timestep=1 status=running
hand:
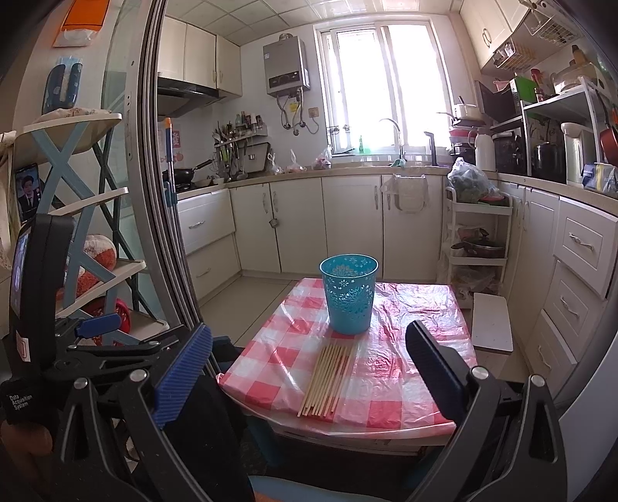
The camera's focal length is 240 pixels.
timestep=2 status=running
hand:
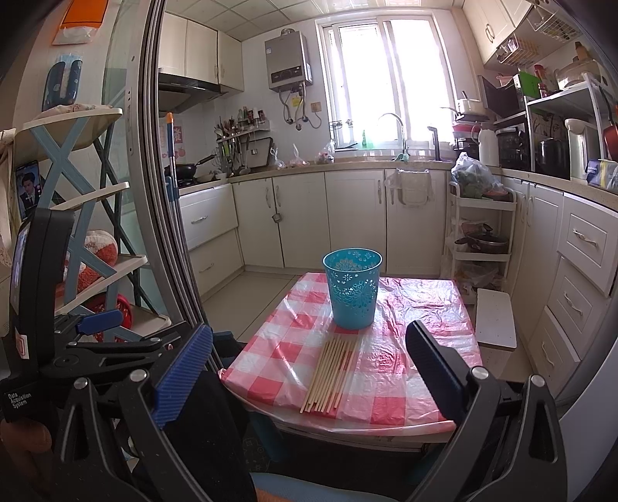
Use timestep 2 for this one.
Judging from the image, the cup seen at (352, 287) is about 0.195 m long.
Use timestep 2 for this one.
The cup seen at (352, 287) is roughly 0.106 m across.
